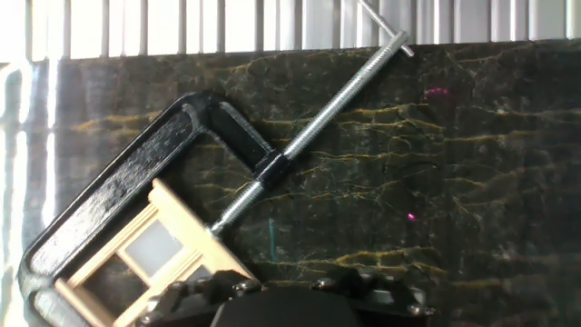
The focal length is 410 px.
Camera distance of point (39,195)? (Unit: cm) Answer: Its depth is about 42.9 cm.
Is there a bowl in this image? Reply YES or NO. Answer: NO
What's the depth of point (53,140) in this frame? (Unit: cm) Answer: It's 42.7 cm away.
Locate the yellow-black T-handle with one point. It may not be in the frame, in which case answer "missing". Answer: missing
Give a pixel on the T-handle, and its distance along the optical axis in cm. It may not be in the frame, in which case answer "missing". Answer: (386,27), 41.1 cm
